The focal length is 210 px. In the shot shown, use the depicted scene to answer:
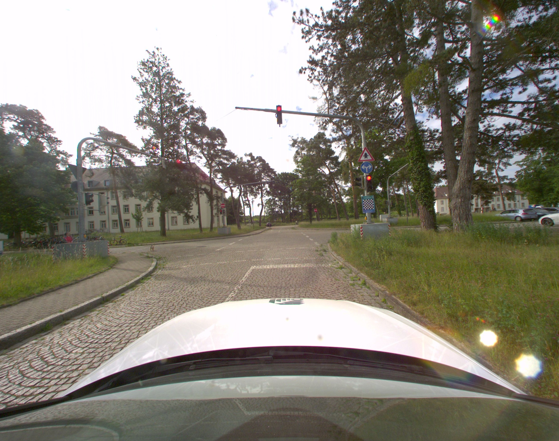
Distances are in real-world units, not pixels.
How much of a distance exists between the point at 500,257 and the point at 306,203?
3574 cm

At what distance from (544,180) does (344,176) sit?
88.7 m

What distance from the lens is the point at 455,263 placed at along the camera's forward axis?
183 inches

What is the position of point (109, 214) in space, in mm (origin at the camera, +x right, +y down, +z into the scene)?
(-42731, -1132, 51293)

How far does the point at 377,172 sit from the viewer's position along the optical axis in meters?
38.5

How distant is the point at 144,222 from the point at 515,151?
61.7 meters

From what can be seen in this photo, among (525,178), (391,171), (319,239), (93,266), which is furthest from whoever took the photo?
(525,178)

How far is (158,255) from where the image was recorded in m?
12.8

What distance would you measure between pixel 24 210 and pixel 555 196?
4883 inches

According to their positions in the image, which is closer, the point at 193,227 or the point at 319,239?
the point at 319,239

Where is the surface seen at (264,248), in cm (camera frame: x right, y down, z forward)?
(-110, 165, 1201)

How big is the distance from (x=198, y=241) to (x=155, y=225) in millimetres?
36426

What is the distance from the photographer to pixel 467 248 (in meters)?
6.57

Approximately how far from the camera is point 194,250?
45.1 feet

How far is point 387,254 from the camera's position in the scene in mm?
6162

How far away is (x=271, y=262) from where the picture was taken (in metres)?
7.88

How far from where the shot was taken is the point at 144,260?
34.4ft

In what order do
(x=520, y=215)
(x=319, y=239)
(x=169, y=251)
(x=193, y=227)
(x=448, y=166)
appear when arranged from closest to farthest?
(x=448, y=166), (x=169, y=251), (x=319, y=239), (x=520, y=215), (x=193, y=227)

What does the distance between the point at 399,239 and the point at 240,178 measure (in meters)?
29.3

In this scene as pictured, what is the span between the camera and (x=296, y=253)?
9.60m

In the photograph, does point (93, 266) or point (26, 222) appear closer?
point (93, 266)

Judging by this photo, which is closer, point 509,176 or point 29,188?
point 29,188

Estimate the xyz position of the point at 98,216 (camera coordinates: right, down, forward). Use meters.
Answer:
(-45.54, -0.54, 51.36)
